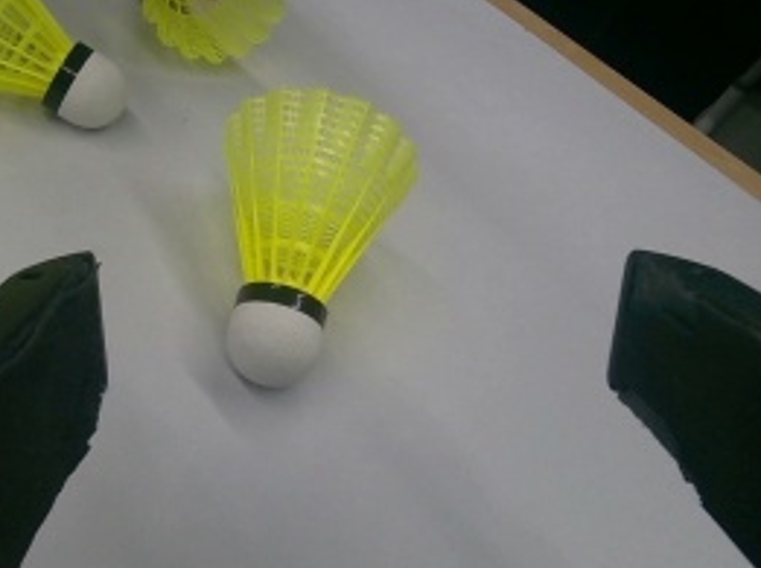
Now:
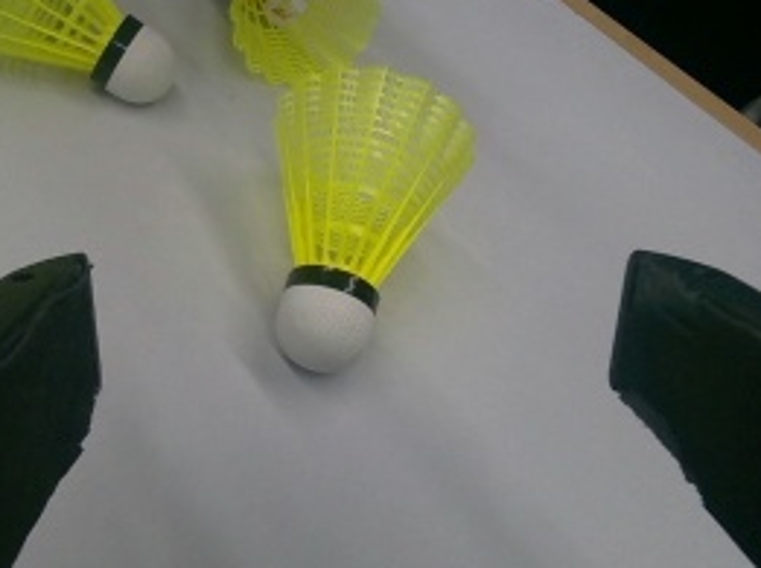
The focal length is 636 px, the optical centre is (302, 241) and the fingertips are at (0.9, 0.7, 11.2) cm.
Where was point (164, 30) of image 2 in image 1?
[115, 56]
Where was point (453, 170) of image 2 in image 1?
[396, 186]
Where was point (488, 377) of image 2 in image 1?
[441, 386]
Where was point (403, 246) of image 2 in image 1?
[350, 261]
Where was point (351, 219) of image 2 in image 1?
[297, 237]
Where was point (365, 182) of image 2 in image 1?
[310, 199]
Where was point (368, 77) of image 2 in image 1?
[310, 97]
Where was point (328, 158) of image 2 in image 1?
[273, 177]
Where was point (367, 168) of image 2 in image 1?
[311, 186]
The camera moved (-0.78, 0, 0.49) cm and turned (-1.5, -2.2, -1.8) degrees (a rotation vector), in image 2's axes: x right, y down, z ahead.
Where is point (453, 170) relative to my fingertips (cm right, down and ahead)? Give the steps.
Same point in image 1: (396, 186)
Lens distortion: small
Corrected for the turn = (396, 186) rotated by (1.5, 2.2, 1.8) degrees = (423, 172)
Parallax in x = 423 - 453 = -30 px
Pixels from centre = 423 - 302 = 121 px
Depth = (focal length × move right - pixels from centre × move ahead) / parallax = (636 × (-0.78) - 121 × 0.49) / (-30) = (-496.08 - 59.29) / (-30) = -555.37 / (-30) = 18.5 cm
Right of the camera = (x - centre x) × depth / focal length = (453 - 302) × 18.5 / 636 = 4.4 cm
Down from the camera = (y - centre y) × depth / focal length = (170 - 241) × 18.5 / 636 = -2.1 cm
Offset = (right, down, depth) - fingertips = (4.4, -2.1, 18.5) - (0.9, 0.7, 11.2) = (3.5, -2.8, 7.3) cm
Between the fingers? no
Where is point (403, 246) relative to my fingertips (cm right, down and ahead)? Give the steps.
Same point in image 1: (350, 261)
Lens distortion: small
Corrected for the turn = (350, 261) rotated by (1.5, 2.2, 1.8) degrees = (374, 246)
Parallax in x = 374 - 403 = -29 px
Pixels from centre = 374 - 302 = 72 px
Depth = (focal length × move right - pixels from centre × move ahead) / parallax = (636 × (-0.78) - 72 × 0.49) / (-29) = (-496.08 - 35.28) / (-29) = -531.36 / (-29) = 18.3 cm
Right of the camera = (x - centre x) × depth / focal length = (403 - 302) × 18.3 / 636 = 2.9 cm
Down from the camera = (y - centre y) × depth / focal length = (246 - 241) × 18.3 / 636 = 0.1 cm
Offset = (right, down, depth) - fingertips = (2.9, 0.1, 18.3) - (0.9, 0.7, 11.2) = (2.0, -0.6, 7.1) cm
Between the fingers? no
